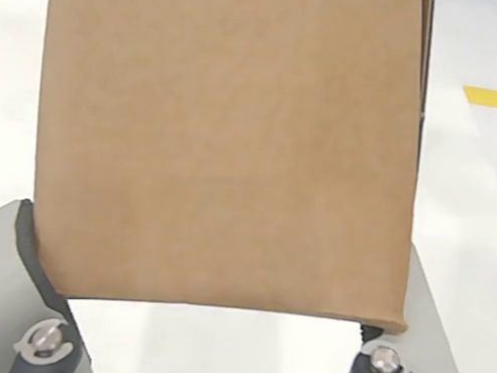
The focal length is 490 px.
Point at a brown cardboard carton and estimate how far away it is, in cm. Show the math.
Pixel: (237, 39)
Endpoints: (44, 58), (422, 91)
Apparent size = sqrt((422 - 44)**2 + (91 - 58)**2) = 379 px
Physical size ~ 8.3 cm
Depth = focal length * physical size / apparent size = 490 * 8.3 / 379 = 10.7 cm
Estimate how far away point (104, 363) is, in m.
0.290
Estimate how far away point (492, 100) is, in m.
1.579
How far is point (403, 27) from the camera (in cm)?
10.5
